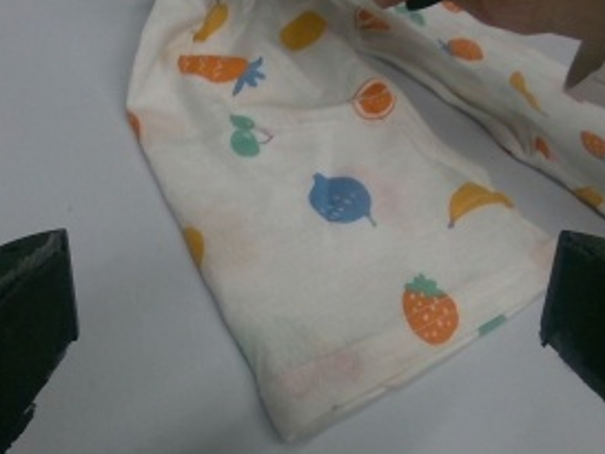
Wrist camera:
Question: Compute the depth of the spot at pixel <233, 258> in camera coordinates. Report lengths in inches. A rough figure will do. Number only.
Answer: 7

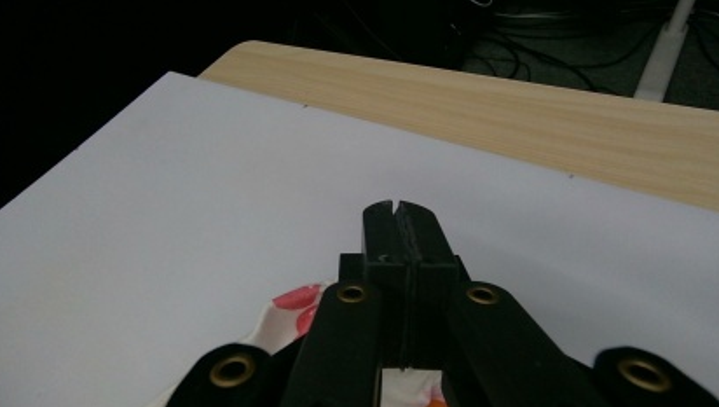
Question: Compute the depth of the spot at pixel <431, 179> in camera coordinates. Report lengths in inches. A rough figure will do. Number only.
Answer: 9

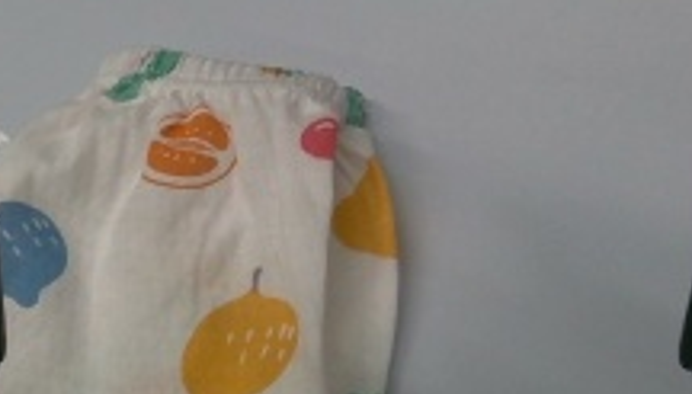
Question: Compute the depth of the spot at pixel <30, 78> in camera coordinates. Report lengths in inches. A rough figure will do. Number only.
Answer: 11

